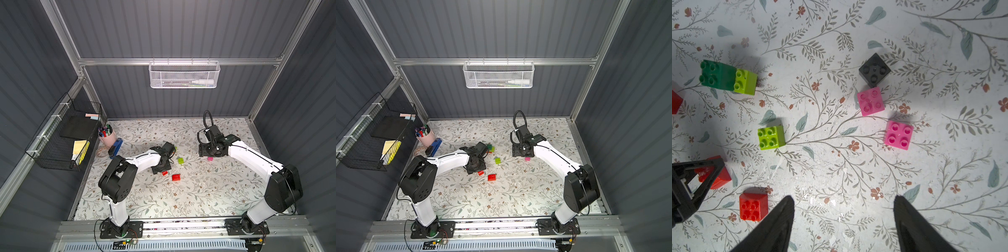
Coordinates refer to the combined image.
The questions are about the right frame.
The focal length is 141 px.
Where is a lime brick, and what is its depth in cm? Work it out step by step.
Location: (771, 137)
Edges: (769, 127), (773, 148)
Span in the image = sqrt((773 - 769)**2 + (148 - 127)**2) = 21 px
Actual span ~ 3.1 cm
Distance = focal length * actual span / span in the image = 141 * 3.1 / 21 = 20.8 cm
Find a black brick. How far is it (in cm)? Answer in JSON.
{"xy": [875, 70], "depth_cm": 19.1}
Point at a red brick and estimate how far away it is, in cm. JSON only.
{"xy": [753, 205], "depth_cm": 22.2}
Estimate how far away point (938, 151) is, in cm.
20.2
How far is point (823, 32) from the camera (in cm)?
22.0
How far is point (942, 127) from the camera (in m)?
0.200
